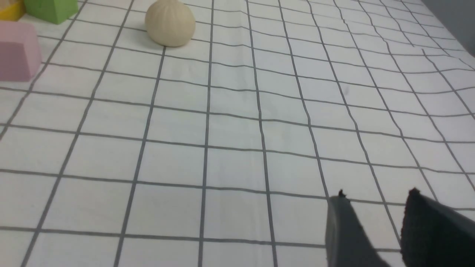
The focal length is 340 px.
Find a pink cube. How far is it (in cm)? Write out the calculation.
Position in the image: (18, 50)
Edge pixels: (20, 22), (20, 81)
Span in pixels = 81 − 22 = 59 px
Actual span ≈ 4.8 cm
Depth = focal length × actual span ÷ span in pixels = 340 × 4.8 ÷ 59 = 27.7 cm
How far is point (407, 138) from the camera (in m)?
0.329
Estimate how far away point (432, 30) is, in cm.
52.6
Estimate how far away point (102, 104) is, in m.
0.282
